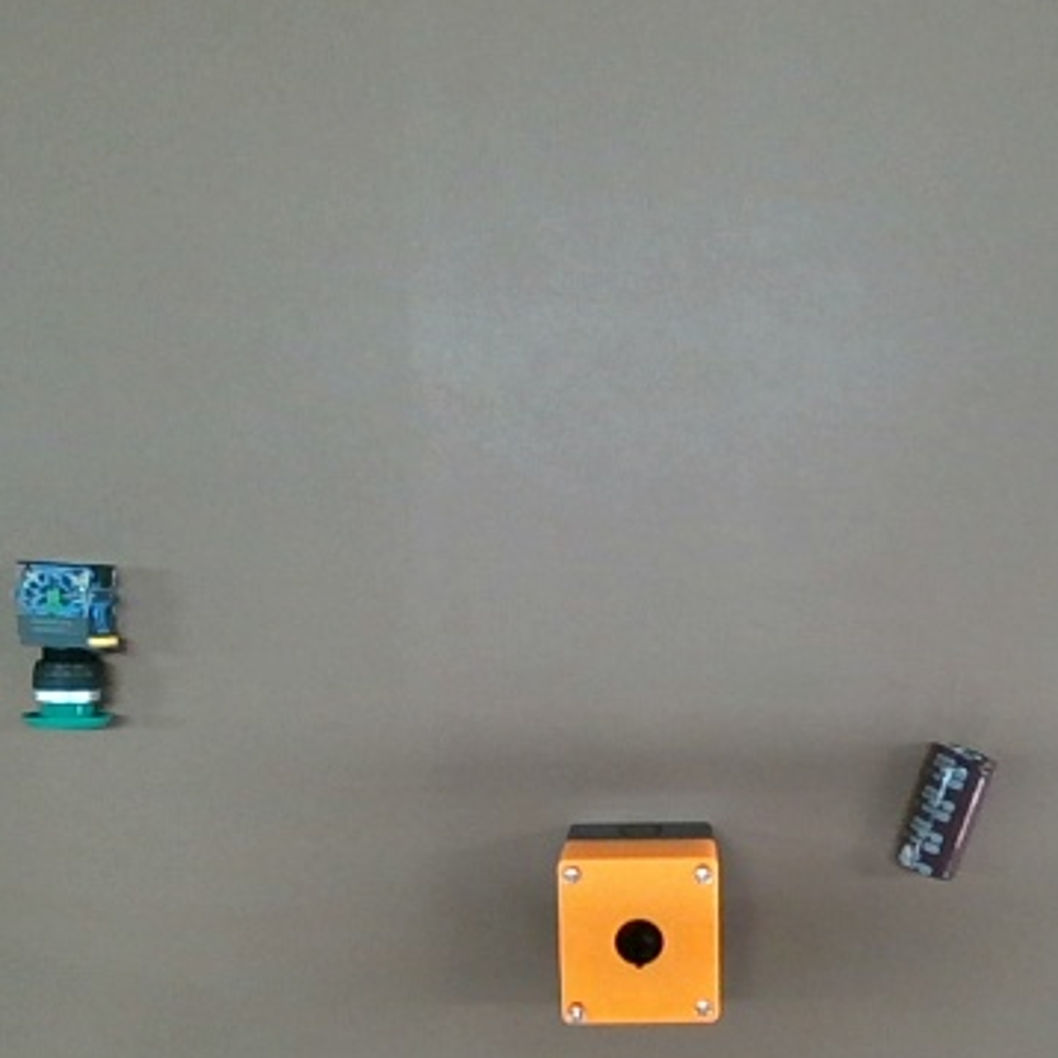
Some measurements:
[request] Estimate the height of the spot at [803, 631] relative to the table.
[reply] 0.0 centimeters
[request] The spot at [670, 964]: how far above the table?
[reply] 6.2 centimeters
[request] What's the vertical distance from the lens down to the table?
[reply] 54.9 centimeters
